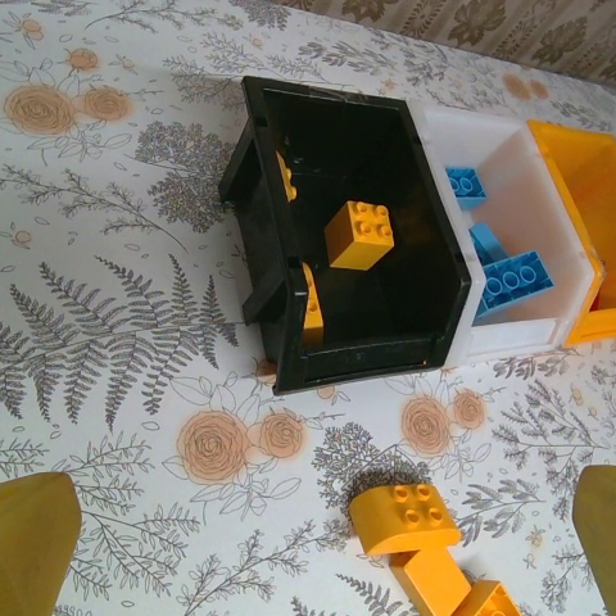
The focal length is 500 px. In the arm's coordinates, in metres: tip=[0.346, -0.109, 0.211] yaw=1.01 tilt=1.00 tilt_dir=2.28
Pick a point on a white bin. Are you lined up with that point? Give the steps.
White bin: pixel (524, 212)
Going straight down, the gripper lands at: (165, 539)
Gap right in the image ≈ 0.240 m
Gap up in the image ≈ 0.238 m
Image right, in the arm's axes = (cos(yaw), sin(yaw)) = (cos(1.01), sin(1.01)) = (0.532, 0.847)
Image up, in the arm's axes = (-sin(yaw), cos(yaw)) = (-0.847, 0.532)
Move = gap right * image right + gap up * image up = 0.240 * (0.532, 0.847) + 0.238 * (-0.847, 0.532) = (-0.074, 0.330) m
New position = tip + move = (0.346, -0.109) + (-0.074, 0.330) = (0.272, 0.221) m
Length of the move = sqrt((-0.074)^2 + 0.330^2) = 0.338 m
Lined up (within 0.02 m)? 0.338 >= 0.02, so no
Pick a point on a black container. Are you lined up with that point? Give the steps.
Black container: pixel (350, 146)
Going straight down, the gripper lands at: (165, 539)
Gap right in the image ≈ 0.091 m
Gap up in the image ≈ 0.258 m
Image right, in the arm's axes = (cos(yaw), sin(yaw)) = (cos(1.01), sin(1.01)) = (0.532, 0.847)
Image up, in the arm's axes = (-sin(yaw), cos(yaw)) = (-0.847, 0.532)
Move = gap right * image right + gap up * image up = 0.091 * (0.532, 0.847) + 0.258 * (-0.847, 0.532) = (-0.170, 0.214) m
New position = tip + move = (0.346, -0.109) + (-0.170, 0.214) = (0.176, 0.105) m
Length of the move = sqrt((-0.170)^2 + 0.214^2) = 0.273 m
Lined up (within 0.02 m)? 0.273 >= 0.02, so no
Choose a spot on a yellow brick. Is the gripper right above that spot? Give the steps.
Yellow brick: pixel (358, 231)
Going straight down, the gripper lands at: (165, 539)
Gap right in the image ≈ 0.094 m
Gap up in the image ≈ 0.184 m
Image right, in the arm's axes = (cos(yaw), sin(yaw)) = (cos(1.01), sin(1.01)) = (0.532, 0.847)
Image up, in the arm's axes = (-sin(yaw), cos(yaw)) = (-0.847, 0.532)
Move = gap right * image right + gap up * image up = 0.094 * (0.532, 0.847) + 0.184 * (-0.847, 0.532) = (-0.106, 0.178) m
New position = tip + move = (0.346, -0.109) + (-0.106, 0.178) = (0.240, 0.069) m
Length of the move = sqrt((-0.106)^2 + 0.178^2) = 0.207 m
Lined up (within 0.02 m)? 0.207 >= 0.02, so no
